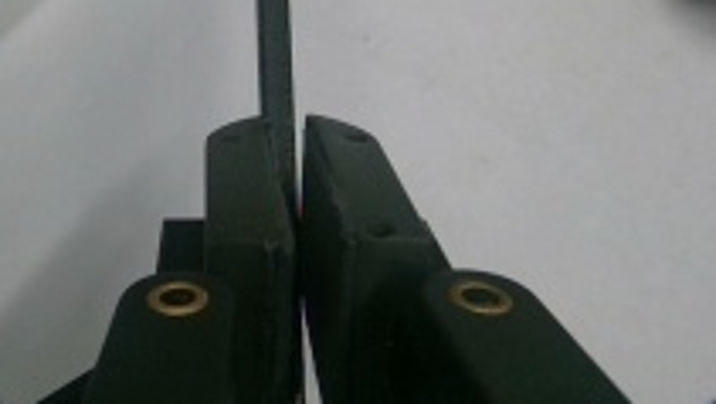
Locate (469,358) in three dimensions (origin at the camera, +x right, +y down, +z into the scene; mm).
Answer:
(9, 13, 68)

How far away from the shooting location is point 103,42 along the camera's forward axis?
0.521 ft

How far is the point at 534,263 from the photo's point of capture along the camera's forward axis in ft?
0.551

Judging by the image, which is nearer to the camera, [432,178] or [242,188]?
[242,188]

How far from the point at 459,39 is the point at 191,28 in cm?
6.6

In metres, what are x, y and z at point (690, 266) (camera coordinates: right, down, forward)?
(0.071, 0.013, 0.178)

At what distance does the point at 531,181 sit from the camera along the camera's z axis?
17.5 centimetres

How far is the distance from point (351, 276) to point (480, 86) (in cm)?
11.1

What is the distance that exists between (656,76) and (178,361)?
0.548 feet

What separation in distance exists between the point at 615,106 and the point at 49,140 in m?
0.133

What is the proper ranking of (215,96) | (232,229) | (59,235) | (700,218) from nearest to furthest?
(232,229) < (59,235) < (215,96) < (700,218)

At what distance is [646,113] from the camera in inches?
7.57

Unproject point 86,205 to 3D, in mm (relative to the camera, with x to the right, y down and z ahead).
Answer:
(-55, 1, 144)

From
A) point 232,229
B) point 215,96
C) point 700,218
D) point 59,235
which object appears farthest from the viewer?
point 700,218

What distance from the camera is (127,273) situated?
0.141 m

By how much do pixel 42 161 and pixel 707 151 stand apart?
0.506 feet

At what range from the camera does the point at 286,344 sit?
85mm

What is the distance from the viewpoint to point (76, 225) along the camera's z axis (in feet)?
0.465

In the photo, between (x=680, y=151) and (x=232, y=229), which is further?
(x=680, y=151)

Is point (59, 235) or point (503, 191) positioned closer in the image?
point (59, 235)

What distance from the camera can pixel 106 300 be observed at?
0.454 ft

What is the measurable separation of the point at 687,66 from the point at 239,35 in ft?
0.375

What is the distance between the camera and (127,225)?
14.5 cm
